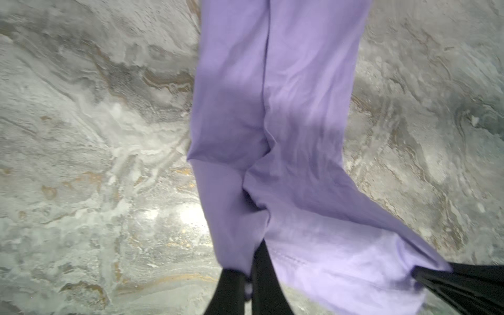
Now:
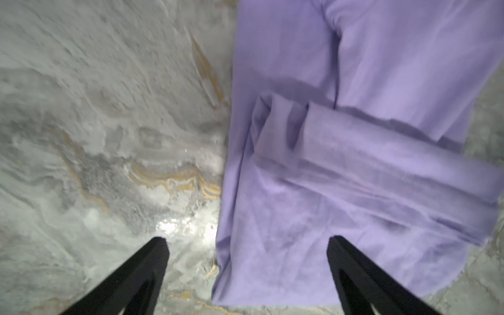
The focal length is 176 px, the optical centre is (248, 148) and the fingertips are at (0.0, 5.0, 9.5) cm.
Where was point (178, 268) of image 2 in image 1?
[179, 151]
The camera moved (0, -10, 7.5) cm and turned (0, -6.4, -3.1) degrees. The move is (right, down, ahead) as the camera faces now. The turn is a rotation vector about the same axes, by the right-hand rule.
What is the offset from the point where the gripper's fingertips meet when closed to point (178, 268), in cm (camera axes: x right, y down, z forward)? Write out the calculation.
In image 1: (179, 151)
Lens distortion: small
With the camera's turn undone = (179, 151) rotated by (0, 6.4, 3.1) degrees = (201, 148)
Shift in y = 148 - 268 = -120 px
Pixels from centre = 148 - 148 = 0 px
Depth = (focal length × move down - pixels from centre × move ahead) / shift = (176 × (-10) - 0 × 7.5) / (-120) = (-1760 - 0) / (-120) = -1760 / (-120) = 14.7 cm
Right of the camera ≈ -5.8 cm
Down from the camera ≈ 9.4 cm
Offset = (right, down, depth) - fingertips = (-5.8, 9.4, 14.7) - (0.0, 5.0, 9.5) = (-5.8, 4.4, 5.2) cm
Is that point where the fingertips would close? no
